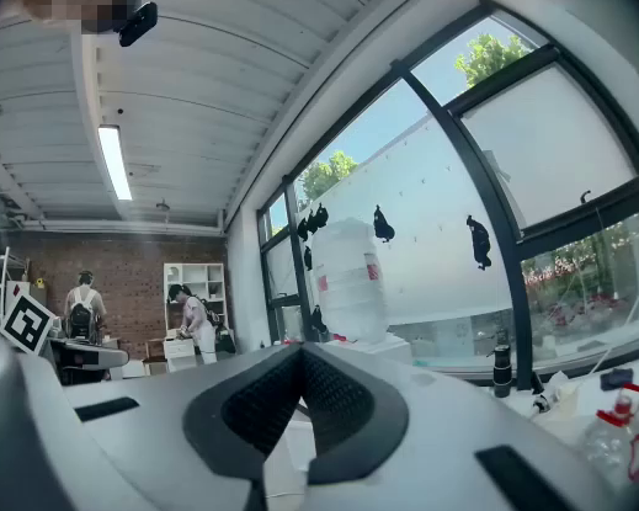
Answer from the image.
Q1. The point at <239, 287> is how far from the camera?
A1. approx. 2.88 m

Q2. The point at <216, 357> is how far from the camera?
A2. approx. 1.90 m

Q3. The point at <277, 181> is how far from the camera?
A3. approx. 2.38 m

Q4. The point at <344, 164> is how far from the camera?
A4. approx. 1.61 m

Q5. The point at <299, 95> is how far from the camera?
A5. approx. 1.35 m

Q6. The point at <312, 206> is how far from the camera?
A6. approx. 1.94 m

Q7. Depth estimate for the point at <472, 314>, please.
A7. approx. 0.84 m

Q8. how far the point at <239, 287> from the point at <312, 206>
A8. approx. 1.88 m

